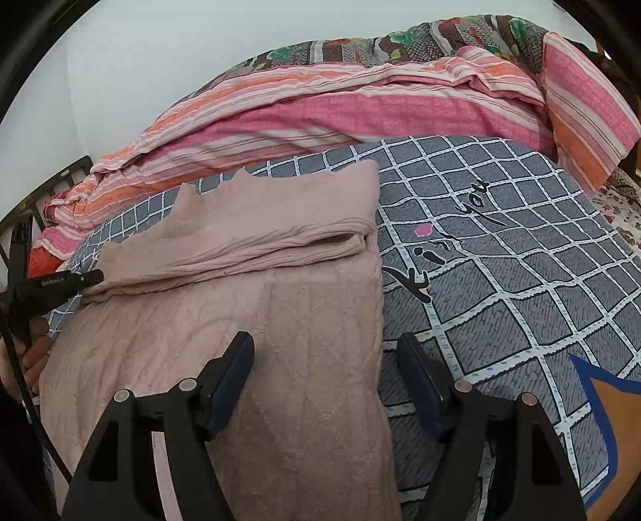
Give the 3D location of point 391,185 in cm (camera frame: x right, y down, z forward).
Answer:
(7.3, -9.7, 25.8)

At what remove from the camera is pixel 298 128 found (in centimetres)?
33.2

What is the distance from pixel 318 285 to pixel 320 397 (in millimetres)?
70

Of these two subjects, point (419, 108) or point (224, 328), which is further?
point (419, 108)

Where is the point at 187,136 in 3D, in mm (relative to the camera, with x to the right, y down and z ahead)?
(-262, -259, 361)

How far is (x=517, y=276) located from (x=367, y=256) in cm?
10.1

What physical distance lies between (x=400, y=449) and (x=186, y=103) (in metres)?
0.624

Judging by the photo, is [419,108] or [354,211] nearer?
[354,211]

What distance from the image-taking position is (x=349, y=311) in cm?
12.6

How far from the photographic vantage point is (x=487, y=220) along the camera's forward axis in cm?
19.0

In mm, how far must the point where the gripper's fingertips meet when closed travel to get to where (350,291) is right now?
30

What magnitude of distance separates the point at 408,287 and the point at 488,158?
9.39 inches

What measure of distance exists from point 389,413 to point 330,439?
0.025 metres

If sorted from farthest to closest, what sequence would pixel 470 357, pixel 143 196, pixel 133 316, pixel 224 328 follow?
1. pixel 143 196
2. pixel 133 316
3. pixel 224 328
4. pixel 470 357

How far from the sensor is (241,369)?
9.2 cm

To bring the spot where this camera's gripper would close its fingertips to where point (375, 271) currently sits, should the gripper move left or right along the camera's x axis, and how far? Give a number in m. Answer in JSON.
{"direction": "right", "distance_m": 0.028}

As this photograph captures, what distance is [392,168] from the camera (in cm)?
27.7

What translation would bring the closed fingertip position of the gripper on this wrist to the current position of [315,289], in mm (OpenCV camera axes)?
(-7, -26, 15)

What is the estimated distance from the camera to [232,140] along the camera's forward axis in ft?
1.173

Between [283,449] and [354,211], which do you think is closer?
[283,449]

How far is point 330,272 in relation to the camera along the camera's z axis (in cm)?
15.4

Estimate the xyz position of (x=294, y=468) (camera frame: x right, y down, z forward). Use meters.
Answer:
(-0.012, 0.073, 0.070)

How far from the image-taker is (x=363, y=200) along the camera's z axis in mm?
193

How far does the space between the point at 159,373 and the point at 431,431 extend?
0.143 metres

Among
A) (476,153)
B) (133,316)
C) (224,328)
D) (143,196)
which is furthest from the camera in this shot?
(143,196)

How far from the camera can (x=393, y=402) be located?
0.088 metres

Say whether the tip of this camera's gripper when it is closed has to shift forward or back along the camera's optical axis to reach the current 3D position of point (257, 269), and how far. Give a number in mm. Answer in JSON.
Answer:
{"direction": "forward", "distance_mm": 44}
